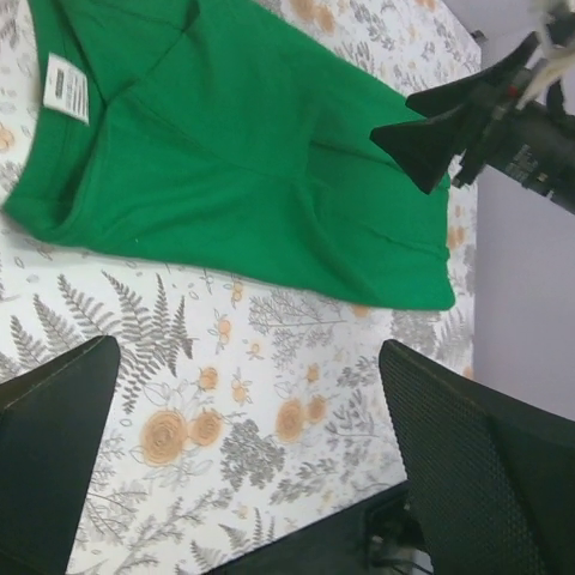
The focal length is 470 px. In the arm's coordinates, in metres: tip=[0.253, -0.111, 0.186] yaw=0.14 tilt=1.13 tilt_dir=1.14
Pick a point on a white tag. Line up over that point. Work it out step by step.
White tag: at (65, 90)
Going straight down, the gripper lands at: (12, 318)
Offset right in the picture ≈ 0.026 m
Offset up in the picture ≈ 0.136 m
Picture right, in the arm's axes = (cos(yaw), sin(yaw)) = (cos(0.14), sin(0.14)) = (0.990, 0.140)
Picture up, in the arm's axes = (-sin(yaw), cos(yaw)) = (-0.140, 0.990)
Move = offset right × picture right + offset up × picture up = 0.026 × (0.990, 0.140) + 0.136 × (-0.140, 0.990) = (0.007, 0.138) m
New position = tip + move = (0.253, -0.111) + (0.007, 0.138) = (0.260, 0.027) m
Distance to move = √(0.007² + 0.138²) = 0.138 m
Lined up before the move (within 0.02 m)? 0.138 ≥ 0.02, so no
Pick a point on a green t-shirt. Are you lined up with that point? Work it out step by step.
Green t-shirt: at (223, 155)
Going straight down, the gripper lands at: (12, 318)
Offset right in the picture ≈ 0.159 m
Offset up in the picture ≈ 0.123 m
Picture right, in the arm's axes = (cos(yaw), sin(yaw)) = (cos(0.14), sin(0.14)) = (0.990, 0.140)
Picture up, in the arm's axes = (-sin(yaw), cos(yaw)) = (-0.140, 0.990)
Move = offset right × picture right + offset up × picture up = 0.159 × (0.990, 0.140) + 0.123 × (-0.140, 0.990) = (0.140, 0.144) m
New position = tip + move = (0.253, -0.111) + (0.140, 0.144) = (0.393, 0.033) m
Distance to move = √(0.140² + 0.144²) = 0.201 m
Lined up (within 0.02 m)? 0.201 ≥ 0.02, so no
